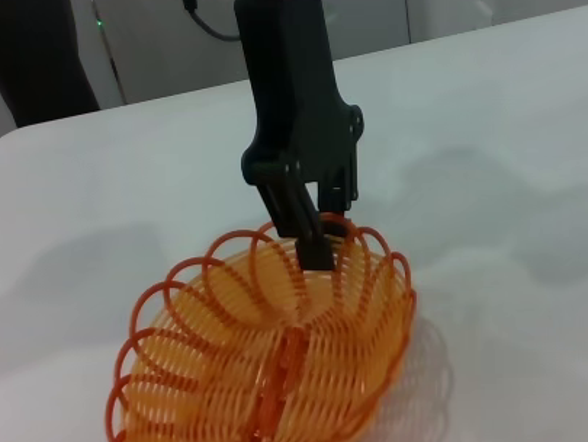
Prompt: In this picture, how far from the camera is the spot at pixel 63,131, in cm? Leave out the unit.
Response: 74.8

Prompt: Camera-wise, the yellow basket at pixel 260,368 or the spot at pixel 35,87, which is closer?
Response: yellow basket at pixel 260,368

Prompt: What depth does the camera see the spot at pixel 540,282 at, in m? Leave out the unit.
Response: 0.501

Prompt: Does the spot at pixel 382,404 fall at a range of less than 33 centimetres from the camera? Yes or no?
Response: No

